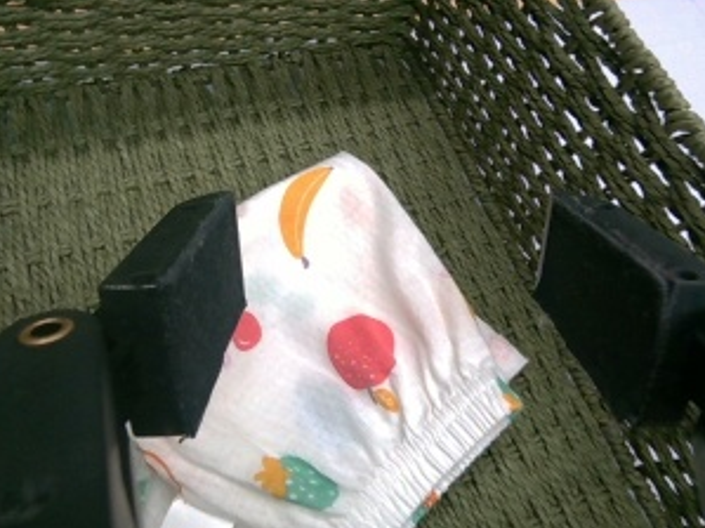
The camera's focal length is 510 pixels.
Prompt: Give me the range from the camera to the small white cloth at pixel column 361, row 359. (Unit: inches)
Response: 8

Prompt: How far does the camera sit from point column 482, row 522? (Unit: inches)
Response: 8

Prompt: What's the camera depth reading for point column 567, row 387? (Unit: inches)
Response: 9

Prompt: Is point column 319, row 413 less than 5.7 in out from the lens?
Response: no

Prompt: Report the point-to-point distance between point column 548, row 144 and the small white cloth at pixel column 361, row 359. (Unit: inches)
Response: 5

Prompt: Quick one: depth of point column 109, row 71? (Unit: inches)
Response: 10

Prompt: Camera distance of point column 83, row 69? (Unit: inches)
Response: 10

